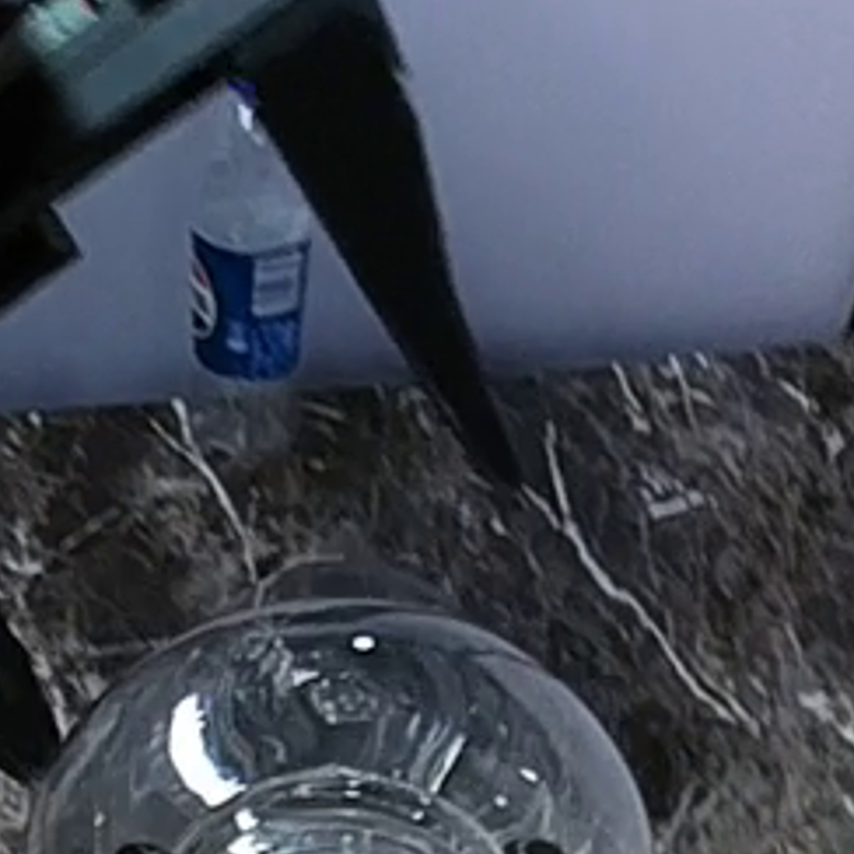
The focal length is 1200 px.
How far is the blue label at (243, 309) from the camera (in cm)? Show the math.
Real size ~ 5.3 cm
Edges: (195, 306), (300, 314)
Size in the image = sqrt((300 - 195)**2 + (314 - 306)**2) = 105 px
Distance = focal length * real size / size in the image = 1200 * 5.3 / 105 = 60.6 cm
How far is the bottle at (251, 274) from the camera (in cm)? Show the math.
Real size ~ 5.6 cm
Edges: (193, 273), (305, 275)
Size in the image = sqrt((305 - 193)**2 + (275 - 273)**2) = 112 px
Distance = focal length * real size / size in the image = 1200 * 5.6 / 112 = 60.0 cm
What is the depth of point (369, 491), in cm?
64.4
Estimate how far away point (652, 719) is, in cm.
52.1
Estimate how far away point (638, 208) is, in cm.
75.7
